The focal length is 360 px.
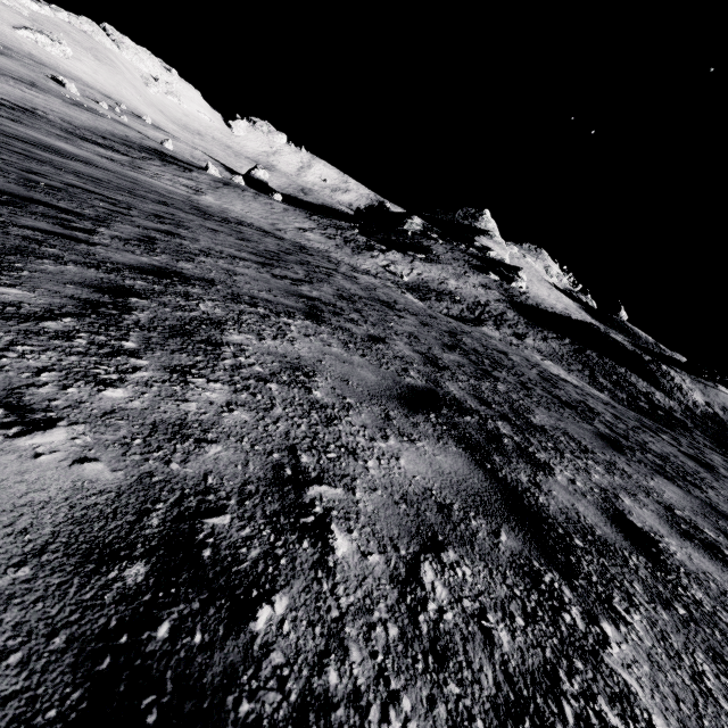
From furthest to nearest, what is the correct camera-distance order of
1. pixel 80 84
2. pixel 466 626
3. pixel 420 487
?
pixel 80 84, pixel 420 487, pixel 466 626

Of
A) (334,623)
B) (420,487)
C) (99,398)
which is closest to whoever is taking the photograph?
(334,623)

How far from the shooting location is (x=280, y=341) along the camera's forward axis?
330 cm

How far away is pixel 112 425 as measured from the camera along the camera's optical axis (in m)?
1.27

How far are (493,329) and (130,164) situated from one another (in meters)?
26.1

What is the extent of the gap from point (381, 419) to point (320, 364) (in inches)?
34.6

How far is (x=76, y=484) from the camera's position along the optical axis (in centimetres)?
99

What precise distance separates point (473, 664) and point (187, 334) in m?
2.27

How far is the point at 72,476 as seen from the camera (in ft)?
3.30

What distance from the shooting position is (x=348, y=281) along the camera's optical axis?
46.3 feet

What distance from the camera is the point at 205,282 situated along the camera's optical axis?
454 centimetres

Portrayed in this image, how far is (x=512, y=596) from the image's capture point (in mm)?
1396

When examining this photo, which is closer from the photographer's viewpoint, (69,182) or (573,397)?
(69,182)

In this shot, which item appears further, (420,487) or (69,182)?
(69,182)

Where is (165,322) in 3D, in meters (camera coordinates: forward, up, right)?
(2.43, 0.28, -1.33)

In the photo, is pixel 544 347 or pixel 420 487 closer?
pixel 420 487

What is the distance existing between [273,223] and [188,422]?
29.4 metres

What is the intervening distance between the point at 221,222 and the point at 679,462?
648 inches

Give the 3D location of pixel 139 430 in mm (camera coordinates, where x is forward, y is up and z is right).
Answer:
(1308, -239, -807)

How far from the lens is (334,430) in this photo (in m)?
2.06

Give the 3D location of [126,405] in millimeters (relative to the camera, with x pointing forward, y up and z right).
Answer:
(1410, -161, -919)

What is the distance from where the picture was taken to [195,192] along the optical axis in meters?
25.2

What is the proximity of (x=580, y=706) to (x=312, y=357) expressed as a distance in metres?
2.70
